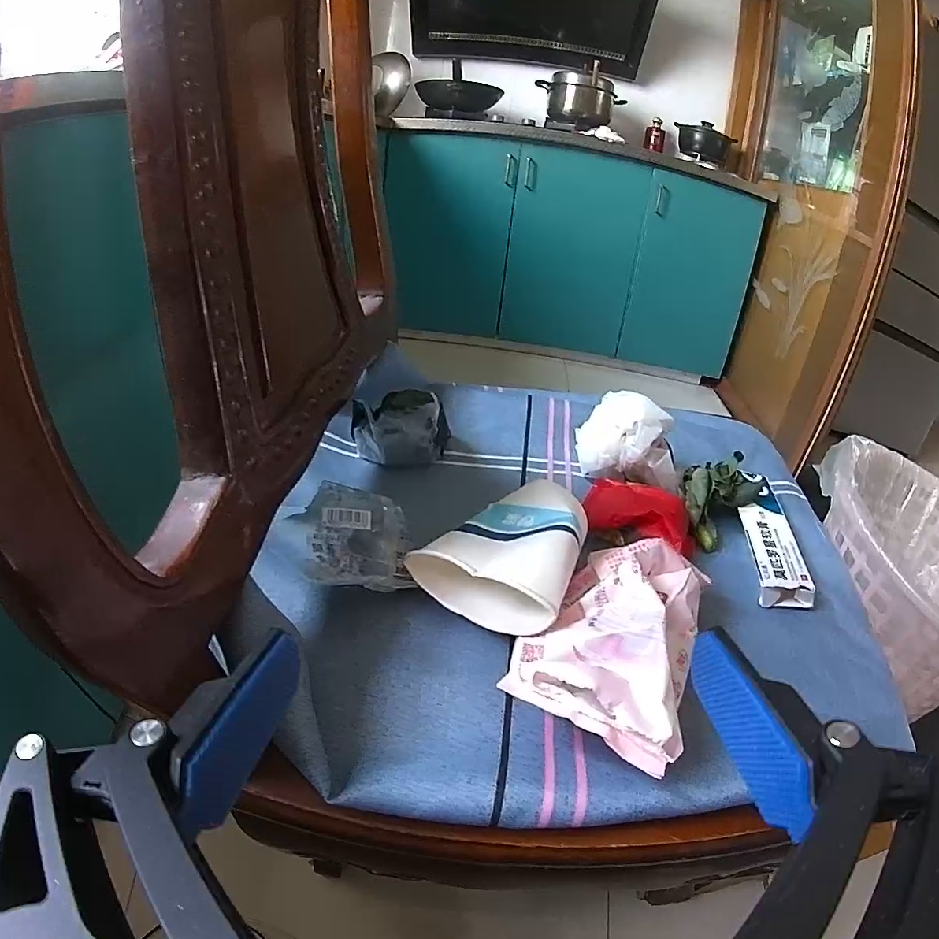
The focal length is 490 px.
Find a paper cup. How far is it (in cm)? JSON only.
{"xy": [502, 572], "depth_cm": 22.5}
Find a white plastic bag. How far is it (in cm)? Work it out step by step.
Location: (620, 443)
Edge pixels: (578, 427), (667, 444)
Apparent size = √((667 − 578)² + (444 − 427)²) = 91 px
Actual size ≈ 6.8 cm
Distance from the camera = focal length × actual size / apparent size = 490 × 6.8 / 91 = 36.6 cm
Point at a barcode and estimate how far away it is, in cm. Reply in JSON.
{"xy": [335, 518], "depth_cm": 23.3}
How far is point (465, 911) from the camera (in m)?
0.41
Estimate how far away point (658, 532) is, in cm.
29.4
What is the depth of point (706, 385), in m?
1.68
